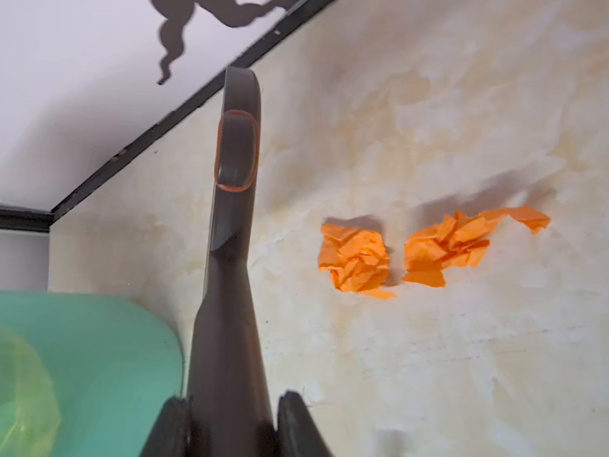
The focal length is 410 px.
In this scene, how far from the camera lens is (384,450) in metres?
0.292

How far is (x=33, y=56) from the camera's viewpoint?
38.3cm

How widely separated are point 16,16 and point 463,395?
0.463 m

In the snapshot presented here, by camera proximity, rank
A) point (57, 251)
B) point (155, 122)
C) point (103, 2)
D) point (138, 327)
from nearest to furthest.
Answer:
point (103, 2), point (138, 327), point (155, 122), point (57, 251)

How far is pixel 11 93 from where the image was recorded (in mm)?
424

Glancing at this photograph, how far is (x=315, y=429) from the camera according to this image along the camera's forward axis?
7.7 centimetres

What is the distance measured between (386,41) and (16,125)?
474 mm

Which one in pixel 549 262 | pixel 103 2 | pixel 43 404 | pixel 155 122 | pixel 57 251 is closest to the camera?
pixel 549 262

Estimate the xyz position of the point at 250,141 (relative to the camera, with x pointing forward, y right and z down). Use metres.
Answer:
(0.173, -0.024, -0.036)

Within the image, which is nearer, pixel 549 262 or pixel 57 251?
pixel 549 262

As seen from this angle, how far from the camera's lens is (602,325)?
232 mm

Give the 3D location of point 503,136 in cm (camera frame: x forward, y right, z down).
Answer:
(26.2, 11.4, -5.2)

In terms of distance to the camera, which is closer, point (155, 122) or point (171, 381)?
point (171, 381)

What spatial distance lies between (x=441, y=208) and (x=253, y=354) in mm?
204

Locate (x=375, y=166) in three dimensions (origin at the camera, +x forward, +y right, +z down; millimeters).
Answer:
(310, 48, -44)

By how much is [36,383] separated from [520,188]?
34.5 cm

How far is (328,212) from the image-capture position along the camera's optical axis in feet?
1.089

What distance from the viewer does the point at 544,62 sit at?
0.824ft

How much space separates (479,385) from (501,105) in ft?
0.499

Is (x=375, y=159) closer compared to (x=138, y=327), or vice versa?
(x=375, y=159)

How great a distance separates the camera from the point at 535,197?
0.251 meters

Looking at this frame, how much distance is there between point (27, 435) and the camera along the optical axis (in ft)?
0.900

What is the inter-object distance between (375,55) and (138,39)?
252mm
